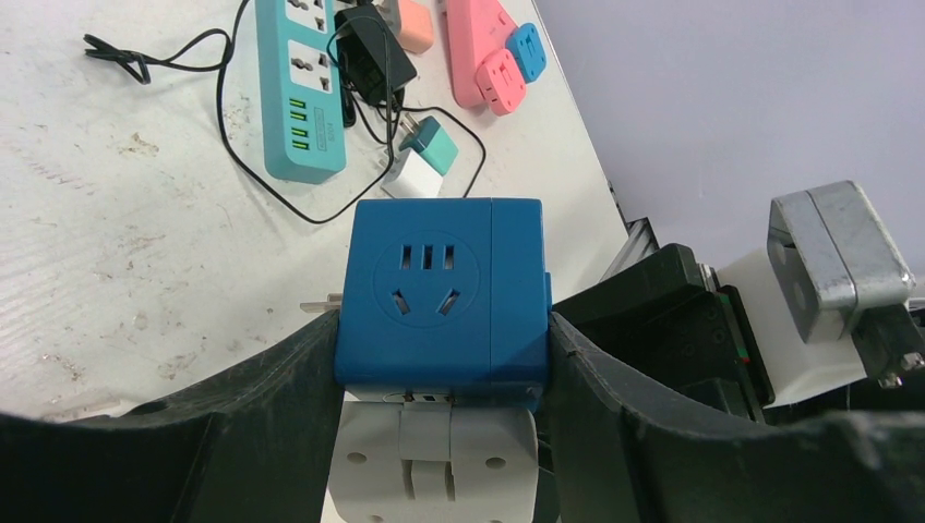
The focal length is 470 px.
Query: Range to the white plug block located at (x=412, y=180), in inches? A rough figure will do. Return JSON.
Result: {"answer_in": 16}
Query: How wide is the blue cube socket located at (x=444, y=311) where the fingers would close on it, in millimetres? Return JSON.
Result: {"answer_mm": 59}
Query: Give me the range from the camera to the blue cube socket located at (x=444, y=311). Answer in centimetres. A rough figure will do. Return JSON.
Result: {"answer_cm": 13}
